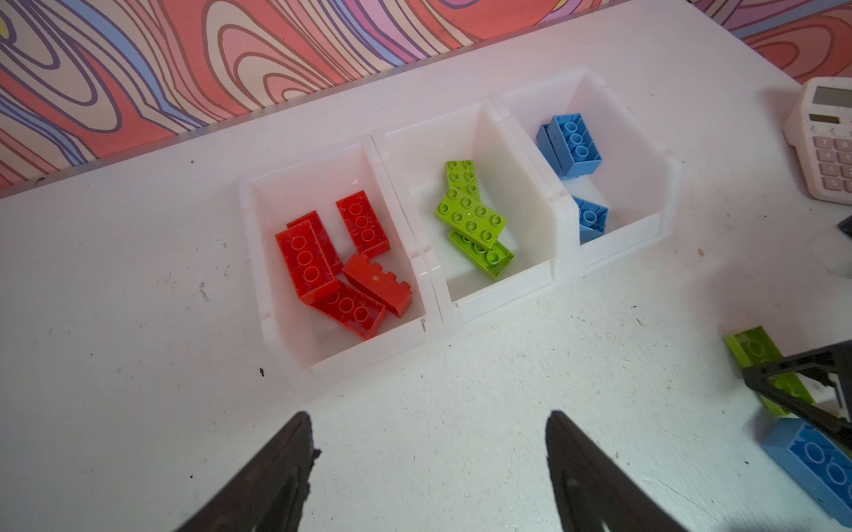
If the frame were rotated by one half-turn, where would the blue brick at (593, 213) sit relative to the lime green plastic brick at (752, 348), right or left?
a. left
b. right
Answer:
b
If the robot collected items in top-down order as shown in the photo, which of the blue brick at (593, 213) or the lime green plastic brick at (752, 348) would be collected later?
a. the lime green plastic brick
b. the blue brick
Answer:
a
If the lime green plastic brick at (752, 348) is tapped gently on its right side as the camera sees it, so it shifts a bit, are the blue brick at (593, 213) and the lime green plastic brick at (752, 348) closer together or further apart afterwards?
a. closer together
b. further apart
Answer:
a
